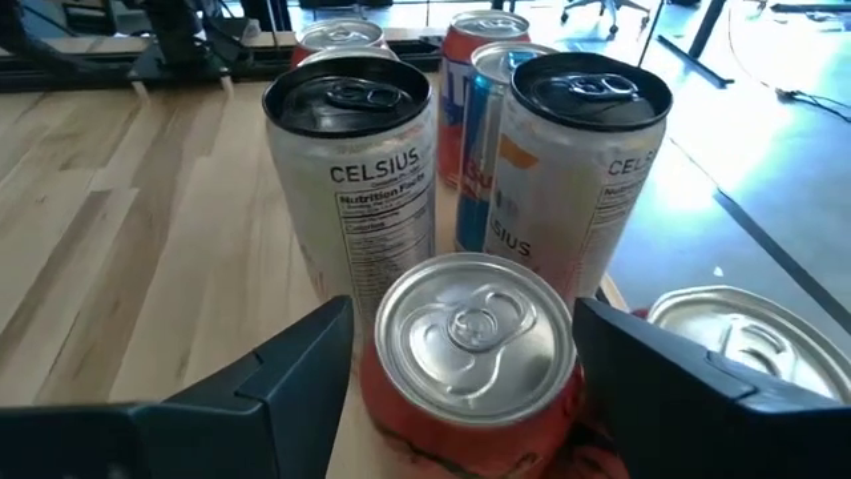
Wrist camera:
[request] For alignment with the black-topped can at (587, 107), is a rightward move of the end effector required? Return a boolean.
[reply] True
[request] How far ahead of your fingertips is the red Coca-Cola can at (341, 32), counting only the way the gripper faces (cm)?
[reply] 20.0
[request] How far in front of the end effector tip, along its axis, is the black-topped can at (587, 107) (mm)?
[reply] 49
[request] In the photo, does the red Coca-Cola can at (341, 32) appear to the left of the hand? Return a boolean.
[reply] True
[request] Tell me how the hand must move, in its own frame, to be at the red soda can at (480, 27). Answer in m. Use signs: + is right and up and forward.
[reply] 0.019, 0.089, 0.216
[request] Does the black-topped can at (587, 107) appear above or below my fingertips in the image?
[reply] Above
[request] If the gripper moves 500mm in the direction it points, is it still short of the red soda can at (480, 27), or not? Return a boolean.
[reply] False
